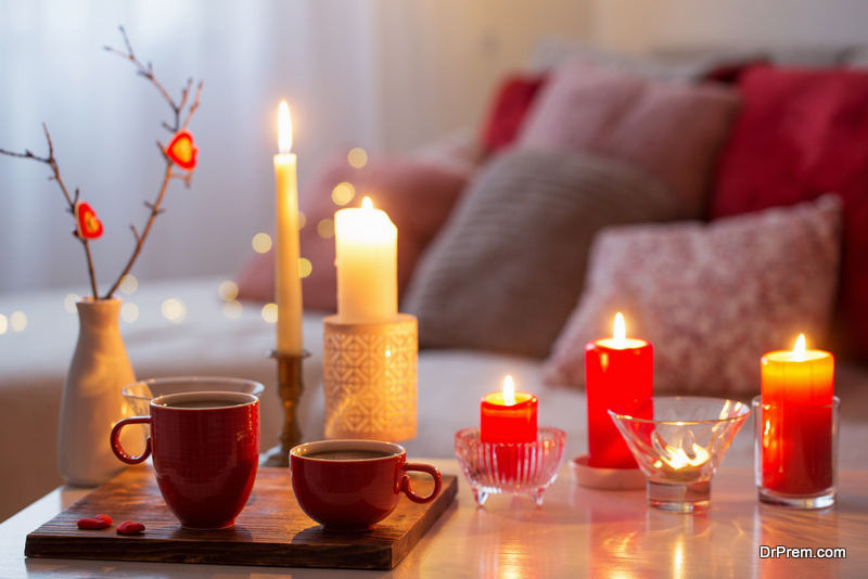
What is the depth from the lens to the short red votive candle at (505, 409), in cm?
180.6
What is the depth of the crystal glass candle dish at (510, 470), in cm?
180.4
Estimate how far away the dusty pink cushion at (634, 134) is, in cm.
282.4
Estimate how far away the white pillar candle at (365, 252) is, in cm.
189.3
